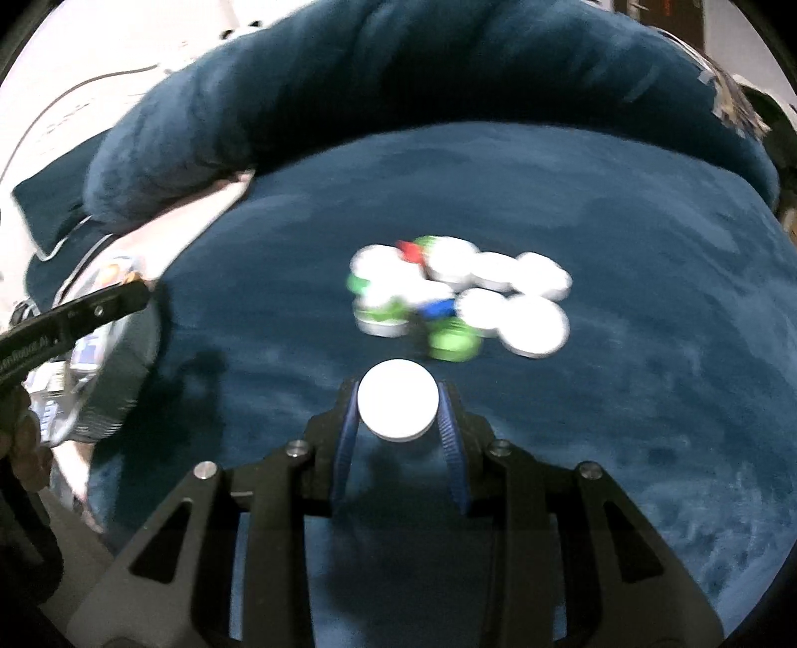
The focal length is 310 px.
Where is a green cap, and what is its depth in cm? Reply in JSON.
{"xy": [455, 340], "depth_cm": 17.8}
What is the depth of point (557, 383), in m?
0.157
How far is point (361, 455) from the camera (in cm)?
16.0
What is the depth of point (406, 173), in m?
0.354
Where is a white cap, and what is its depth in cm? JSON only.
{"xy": [397, 395], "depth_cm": 11.4}
